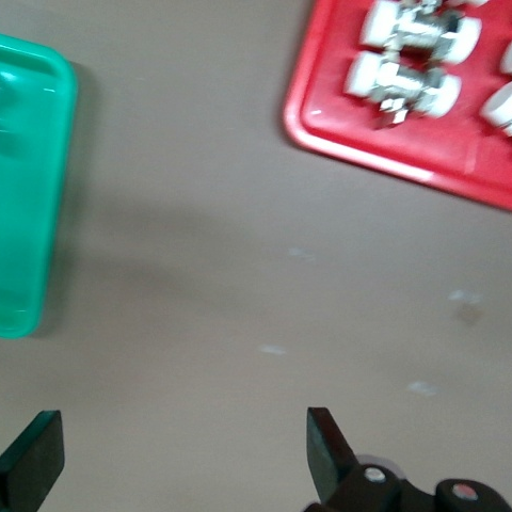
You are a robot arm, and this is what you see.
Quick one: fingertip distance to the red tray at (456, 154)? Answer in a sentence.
Distance from the claw tips to the red tray at (456, 154) is estimated at 17.7 in.
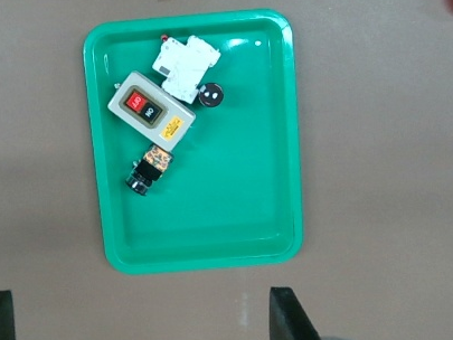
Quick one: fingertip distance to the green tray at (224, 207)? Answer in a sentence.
Distance from the claw tips to the green tray at (224, 207) is estimated at 17.4 in.
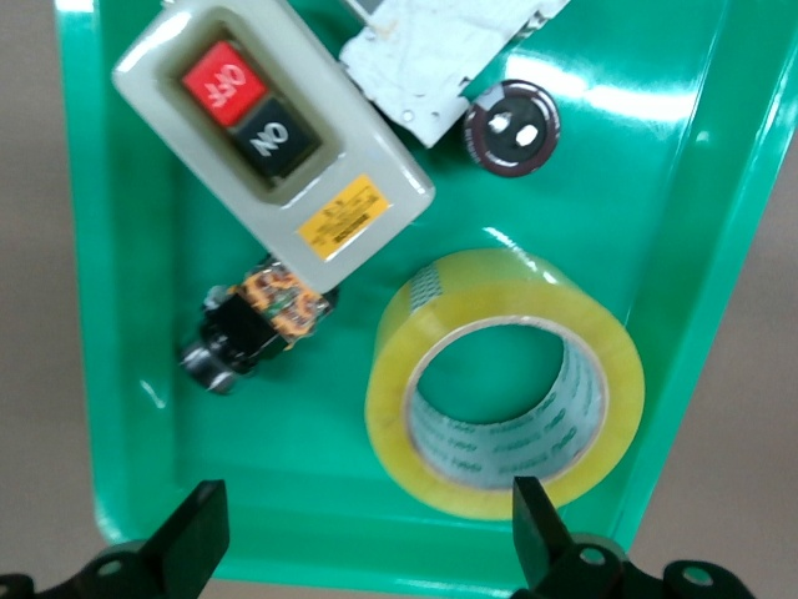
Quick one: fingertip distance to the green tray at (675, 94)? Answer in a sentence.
Distance from the claw tips to the green tray at (675, 94) is estimated at 7.7 in.
